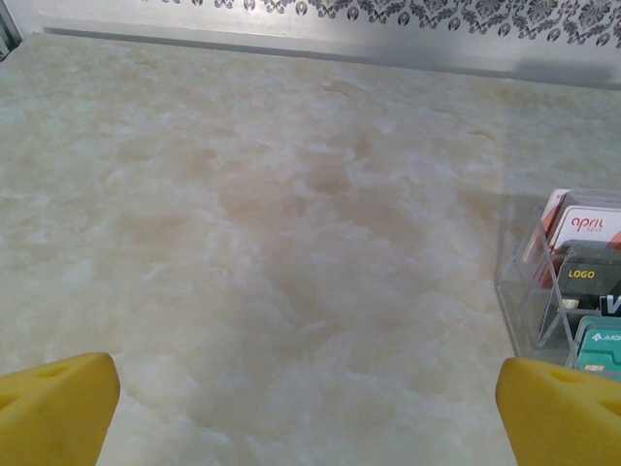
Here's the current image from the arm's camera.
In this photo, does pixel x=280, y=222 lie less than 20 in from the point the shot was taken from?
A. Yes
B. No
A. Yes
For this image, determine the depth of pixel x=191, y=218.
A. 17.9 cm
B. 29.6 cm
B. 29.6 cm
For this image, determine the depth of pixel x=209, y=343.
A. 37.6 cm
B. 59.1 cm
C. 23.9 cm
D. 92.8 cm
C. 23.9 cm
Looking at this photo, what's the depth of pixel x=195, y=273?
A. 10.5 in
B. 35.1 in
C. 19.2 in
A. 10.5 in
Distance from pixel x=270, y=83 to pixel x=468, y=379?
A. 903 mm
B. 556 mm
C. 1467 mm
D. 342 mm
D. 342 mm
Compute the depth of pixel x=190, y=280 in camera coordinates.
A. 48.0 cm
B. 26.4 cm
B. 26.4 cm
